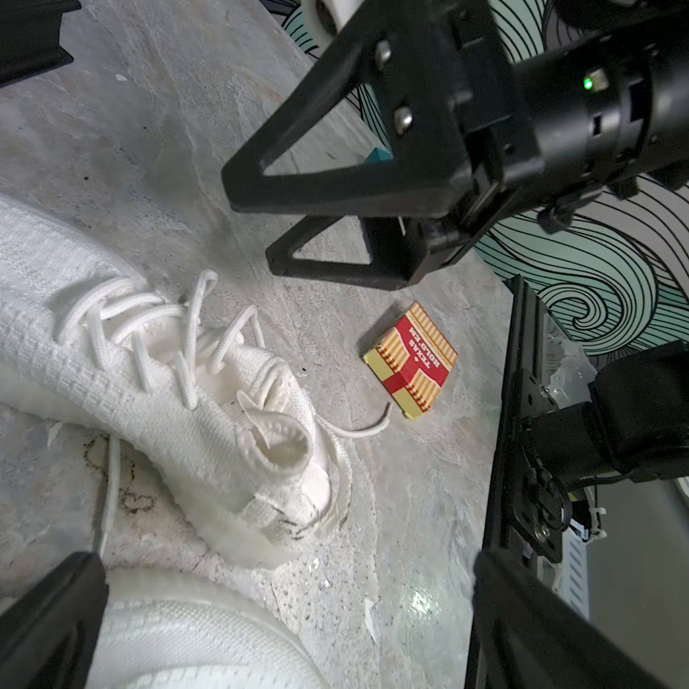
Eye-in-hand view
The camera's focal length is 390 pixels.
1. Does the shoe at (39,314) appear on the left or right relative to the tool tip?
Left, as far as I can tell.
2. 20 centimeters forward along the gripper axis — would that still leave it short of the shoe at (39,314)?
No.
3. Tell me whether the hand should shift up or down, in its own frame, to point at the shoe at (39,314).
You'd move up.
